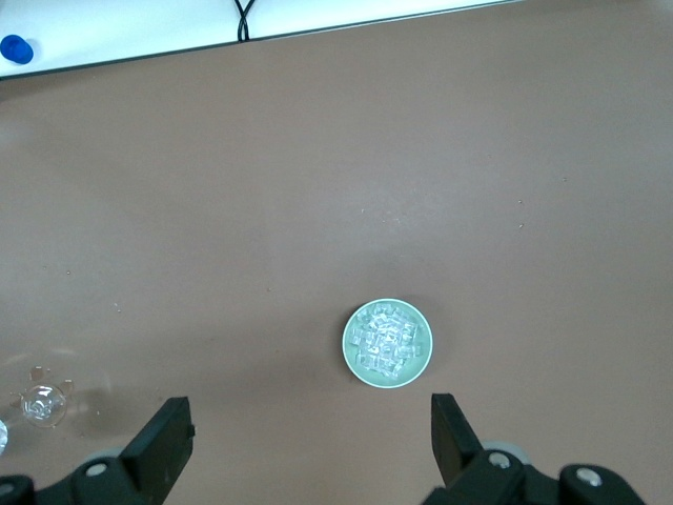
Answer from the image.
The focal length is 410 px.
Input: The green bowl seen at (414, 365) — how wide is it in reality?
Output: 13.6 cm.
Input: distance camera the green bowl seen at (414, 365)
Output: 61.2 cm.
